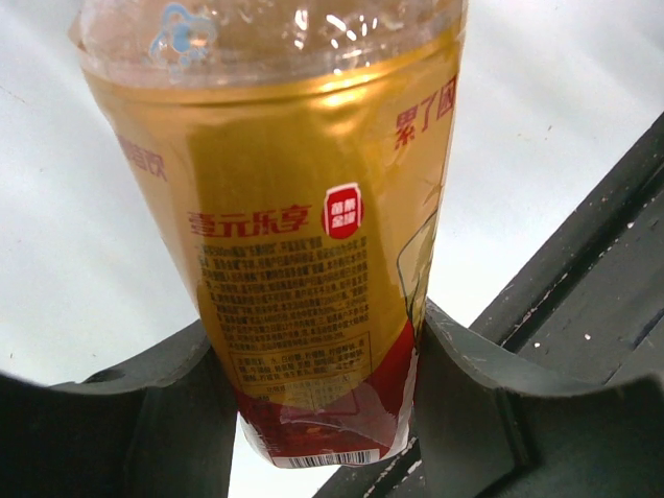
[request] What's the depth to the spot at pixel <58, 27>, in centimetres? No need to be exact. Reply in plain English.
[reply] About 30 centimetres.
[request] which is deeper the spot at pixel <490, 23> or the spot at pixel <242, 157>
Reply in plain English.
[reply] The spot at pixel <490, 23> is farther.
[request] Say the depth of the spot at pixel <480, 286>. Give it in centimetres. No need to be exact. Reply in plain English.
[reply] Maybe 29 centimetres.
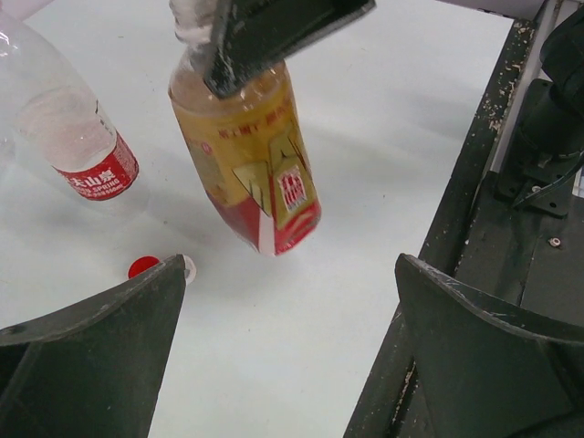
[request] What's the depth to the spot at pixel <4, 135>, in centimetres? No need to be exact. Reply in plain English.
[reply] About 45 centimetres.
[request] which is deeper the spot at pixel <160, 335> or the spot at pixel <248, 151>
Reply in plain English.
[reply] The spot at pixel <248, 151> is farther.
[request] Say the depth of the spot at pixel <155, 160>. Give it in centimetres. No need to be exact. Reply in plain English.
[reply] Maybe 42 centimetres.
